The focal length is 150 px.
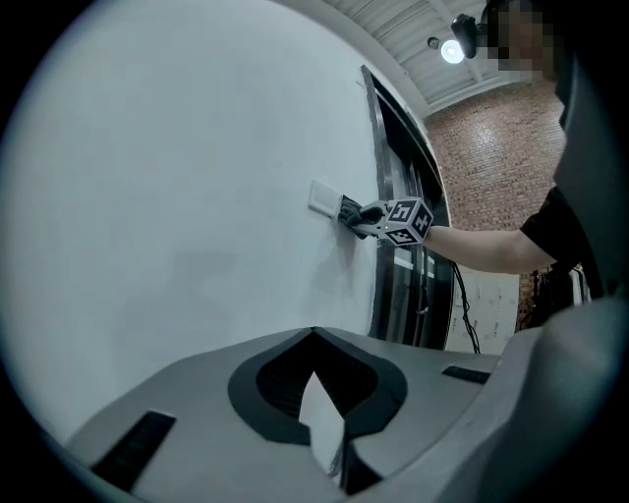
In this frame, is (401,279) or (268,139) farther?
(401,279)

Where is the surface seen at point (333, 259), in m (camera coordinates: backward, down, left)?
(-0.387, 0.032, -0.052)

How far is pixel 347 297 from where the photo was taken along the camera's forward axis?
40.1 cm

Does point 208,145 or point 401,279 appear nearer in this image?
point 208,145

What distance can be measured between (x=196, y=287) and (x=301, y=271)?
0.696 feet

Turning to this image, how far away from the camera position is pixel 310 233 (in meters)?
0.356

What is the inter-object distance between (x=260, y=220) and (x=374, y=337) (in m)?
0.481

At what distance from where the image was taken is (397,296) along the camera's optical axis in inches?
36.04

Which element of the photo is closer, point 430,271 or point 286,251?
point 286,251

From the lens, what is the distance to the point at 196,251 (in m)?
0.221

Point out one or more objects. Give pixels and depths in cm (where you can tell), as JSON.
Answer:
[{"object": "wall", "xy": [178, 195]}, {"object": "switch", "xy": [324, 197], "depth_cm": 38.7}]

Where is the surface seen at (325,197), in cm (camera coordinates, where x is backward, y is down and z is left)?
(-38.8, -13.5, -3.2)

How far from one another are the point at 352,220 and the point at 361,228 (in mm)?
30

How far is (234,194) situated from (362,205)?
1.272 feet

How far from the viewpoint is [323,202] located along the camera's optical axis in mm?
383

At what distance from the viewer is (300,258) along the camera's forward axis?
0.334m

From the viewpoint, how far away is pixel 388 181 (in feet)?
1.801

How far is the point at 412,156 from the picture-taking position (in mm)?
1254
